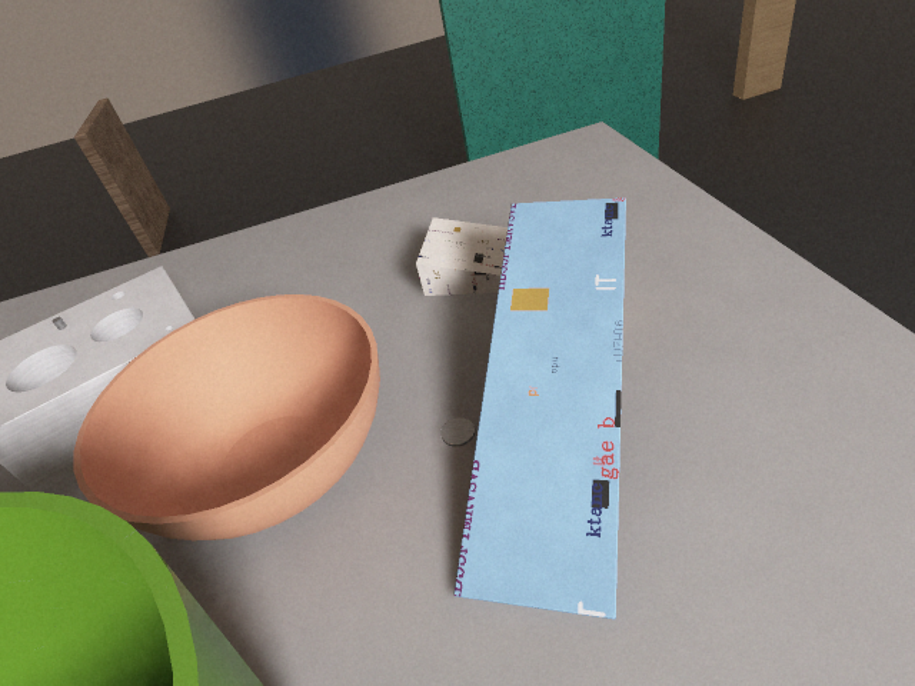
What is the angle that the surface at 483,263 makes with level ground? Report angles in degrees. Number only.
13
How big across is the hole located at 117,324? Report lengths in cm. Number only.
3.2
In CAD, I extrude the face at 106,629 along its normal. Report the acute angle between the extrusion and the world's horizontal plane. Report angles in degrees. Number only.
4
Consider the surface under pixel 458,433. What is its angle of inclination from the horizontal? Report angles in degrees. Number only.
0
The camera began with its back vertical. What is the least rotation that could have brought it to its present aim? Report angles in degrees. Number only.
40
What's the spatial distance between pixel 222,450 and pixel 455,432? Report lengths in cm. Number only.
13.0
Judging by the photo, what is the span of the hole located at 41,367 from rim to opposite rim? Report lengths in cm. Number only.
3.9
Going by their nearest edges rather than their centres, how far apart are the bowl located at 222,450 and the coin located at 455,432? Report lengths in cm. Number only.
3.8
